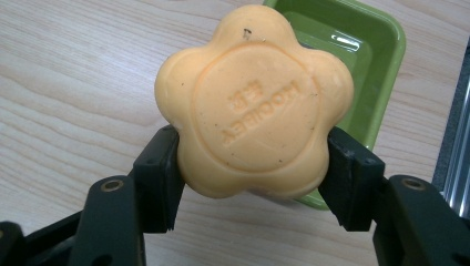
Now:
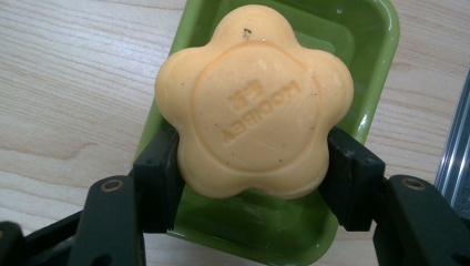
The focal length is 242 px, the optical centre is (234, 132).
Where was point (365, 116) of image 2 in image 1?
[381, 101]
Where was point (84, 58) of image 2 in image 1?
[168, 52]
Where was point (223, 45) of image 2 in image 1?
moved
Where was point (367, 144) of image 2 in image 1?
[381, 133]
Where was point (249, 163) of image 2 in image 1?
moved
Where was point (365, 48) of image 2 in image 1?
[380, 56]
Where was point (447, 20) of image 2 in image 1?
[439, 45]
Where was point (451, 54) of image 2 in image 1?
[444, 70]
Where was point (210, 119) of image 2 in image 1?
moved
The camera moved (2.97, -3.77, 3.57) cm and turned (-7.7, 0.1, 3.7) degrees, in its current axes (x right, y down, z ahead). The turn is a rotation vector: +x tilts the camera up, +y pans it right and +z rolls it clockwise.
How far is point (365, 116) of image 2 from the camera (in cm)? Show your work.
Same point in image 1: (381, 101)
Lens distortion: small
Without the rotation = (381, 101) rotated by (7.7, -0.1, -3.7) degrees = (381, 57)
Disparity in y = 57 - 116 = -59 px
Pixels from centre = 57 - 132 = -75 px
Depth = (focal length * move down - pixels from centre * move ahead) / disparity = (242 * (-3.77) - (-75) * 3.57) / (-59) = (-912.34 - (-267.75)) / (-59) = -644.59 / (-59) = 10.9 cm
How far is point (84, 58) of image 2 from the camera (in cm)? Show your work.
Same point in image 1: (168, 52)
Lens distortion: small
Without the rotation = (168, 52) rotated by (7.7, -0.1, -3.7) degrees = (158, 19)
Disparity in x = 158 - 84 = 74 px
Pixels from centre = 158 - 234 = -76 px
Depth = (focal length * move right - pixels from centre * move ahead) / disparity = (242 * 2.97 - (-76) * 3.57) / 74 = (718.74 - (-271.32)) / 74 = 990.06 / 74 = 13.4 cm
